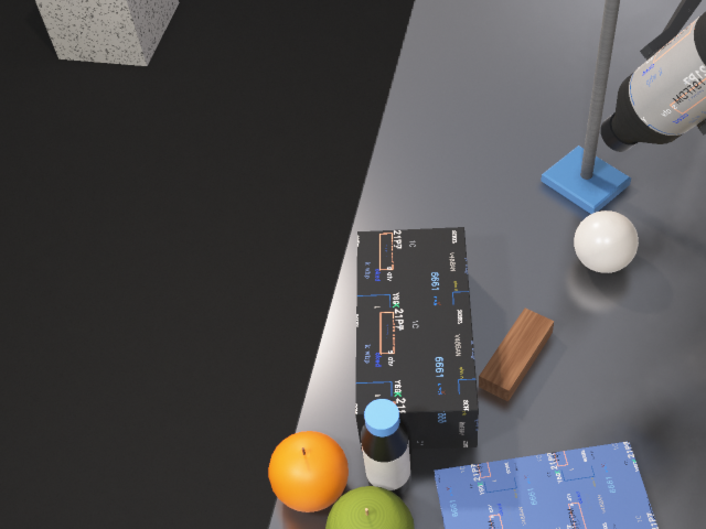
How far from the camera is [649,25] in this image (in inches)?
51.96

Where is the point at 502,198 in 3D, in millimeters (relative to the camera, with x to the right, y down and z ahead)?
(174, -76, 1151)

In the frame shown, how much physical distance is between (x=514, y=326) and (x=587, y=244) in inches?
4.68

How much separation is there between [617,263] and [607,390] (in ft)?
0.45

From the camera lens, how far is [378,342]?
3.129 ft

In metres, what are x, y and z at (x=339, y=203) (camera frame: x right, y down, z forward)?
(-0.032, -0.141, 2.267)

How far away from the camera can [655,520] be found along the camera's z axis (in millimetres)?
895

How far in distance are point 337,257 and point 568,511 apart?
1.31m

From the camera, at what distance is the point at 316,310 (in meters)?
2.08

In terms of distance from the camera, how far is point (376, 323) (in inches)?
38.09

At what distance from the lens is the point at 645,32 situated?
1.31 m

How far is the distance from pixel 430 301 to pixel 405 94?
15.45 inches

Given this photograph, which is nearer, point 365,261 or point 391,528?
point 391,528

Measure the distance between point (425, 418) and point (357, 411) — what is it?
0.205ft

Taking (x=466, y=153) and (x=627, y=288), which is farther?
(x=466, y=153)

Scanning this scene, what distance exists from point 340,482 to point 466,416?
0.426 feet

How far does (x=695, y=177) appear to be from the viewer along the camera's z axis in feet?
3.76

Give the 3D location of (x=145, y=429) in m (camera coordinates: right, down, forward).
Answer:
(-0.408, 0.324, 1.938)

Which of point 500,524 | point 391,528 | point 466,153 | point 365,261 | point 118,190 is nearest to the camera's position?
point 391,528

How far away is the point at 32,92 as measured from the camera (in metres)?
2.60

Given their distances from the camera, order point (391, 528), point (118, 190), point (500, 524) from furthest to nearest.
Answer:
1. point (118, 190)
2. point (500, 524)
3. point (391, 528)

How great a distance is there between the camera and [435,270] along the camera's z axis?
100.2 centimetres

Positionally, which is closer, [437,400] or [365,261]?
[437,400]
